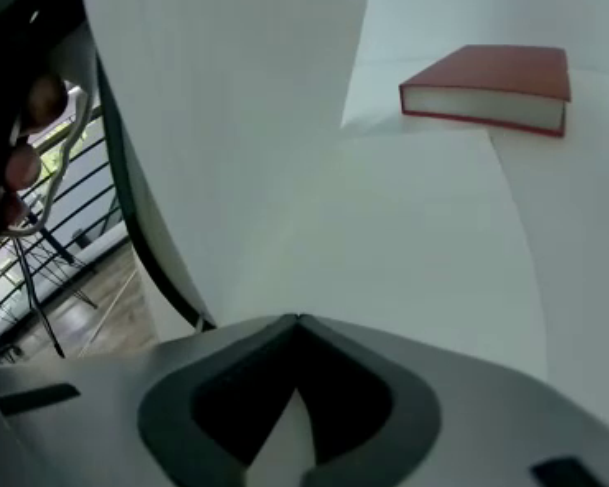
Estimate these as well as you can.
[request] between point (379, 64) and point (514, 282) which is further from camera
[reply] point (379, 64)
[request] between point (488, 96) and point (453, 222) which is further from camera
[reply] point (488, 96)
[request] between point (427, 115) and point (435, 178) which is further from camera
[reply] point (427, 115)
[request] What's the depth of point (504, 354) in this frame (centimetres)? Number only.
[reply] 8.6
